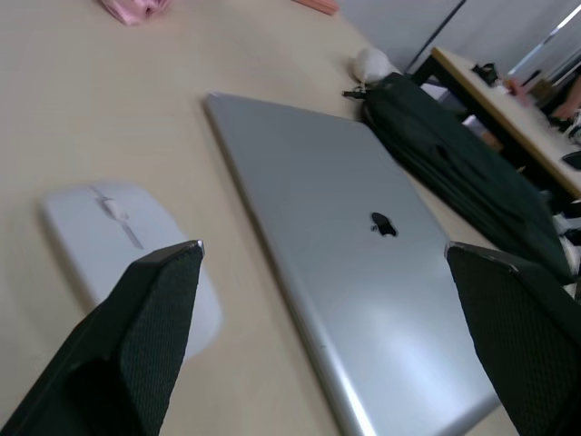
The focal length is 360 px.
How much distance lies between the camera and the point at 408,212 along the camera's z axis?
0.362 meters

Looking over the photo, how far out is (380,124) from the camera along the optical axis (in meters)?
0.479

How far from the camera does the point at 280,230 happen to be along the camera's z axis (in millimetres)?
251

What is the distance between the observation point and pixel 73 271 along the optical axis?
0.166 metres

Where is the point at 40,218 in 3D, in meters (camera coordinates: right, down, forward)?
(-0.125, 0.001, 0.176)

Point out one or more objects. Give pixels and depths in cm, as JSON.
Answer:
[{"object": "mouse", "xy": [110, 228], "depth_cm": 18.6}]

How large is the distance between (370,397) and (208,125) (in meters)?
0.240

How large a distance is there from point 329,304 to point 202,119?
0.193 m

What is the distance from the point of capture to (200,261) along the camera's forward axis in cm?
10.2

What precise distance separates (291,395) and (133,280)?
0.136 meters

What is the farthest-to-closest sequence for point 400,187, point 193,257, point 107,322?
point 400,187
point 193,257
point 107,322

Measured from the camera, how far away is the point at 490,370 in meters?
0.080

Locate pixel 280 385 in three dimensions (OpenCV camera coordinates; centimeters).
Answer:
(-0.5, 8.5, 17.9)

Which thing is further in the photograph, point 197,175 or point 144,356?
point 197,175

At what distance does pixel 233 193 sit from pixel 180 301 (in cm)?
18.5

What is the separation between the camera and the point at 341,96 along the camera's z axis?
50.5 centimetres

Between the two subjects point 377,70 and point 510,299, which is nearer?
point 510,299

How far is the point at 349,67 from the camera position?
62.5cm
